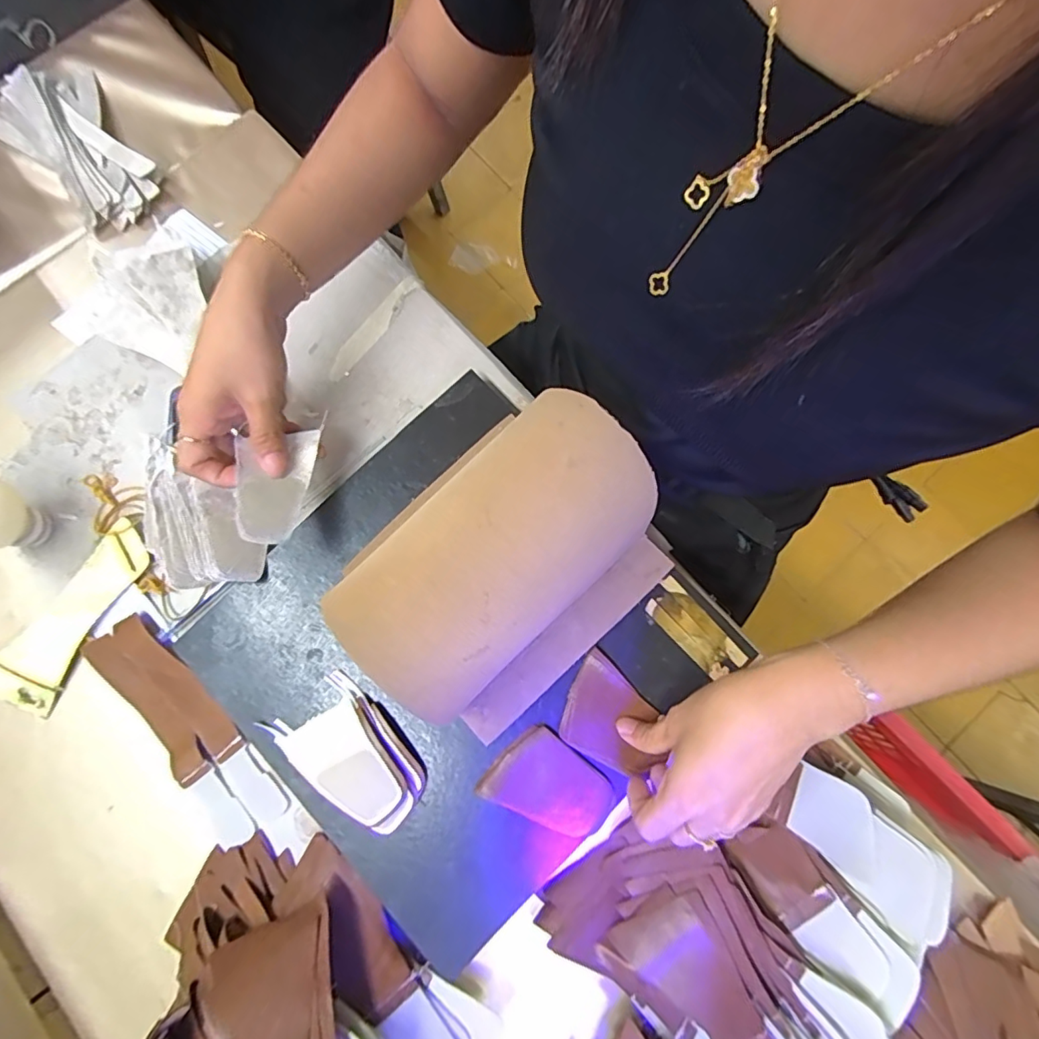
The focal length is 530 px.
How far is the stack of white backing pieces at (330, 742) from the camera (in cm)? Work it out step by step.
Edges: (278, 718), (379, 834)
Physical span ≈ 10.5 cm
Apparent span = √((379 - 278)² + (834 - 718)²) = 154 px
Distance from the camera = focal length × physical span / apparent span = 530 × 10.5 / 154 = 36.1 cm
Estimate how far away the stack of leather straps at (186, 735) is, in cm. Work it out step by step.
Edges: (112, 627), (265, 827)
Physical span ≈ 18.5 cm
Apparent span = √((265 - 112)² + (827 - 627)²) = 252 px
Distance from the camera = focal length × physical span / apparent span = 530 × 18.5 / 252 = 38.9 cm
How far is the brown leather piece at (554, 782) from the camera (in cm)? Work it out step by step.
Edges: (504, 751), (598, 829)
Physical span ≈ 8.4 cm
Apparent span = √((598 - 504)² + (829 - 751)²) = 122 px
Distance from the camera = focal length × physical span / apparent span = 530 × 8.4 / 122 = 36.5 cm
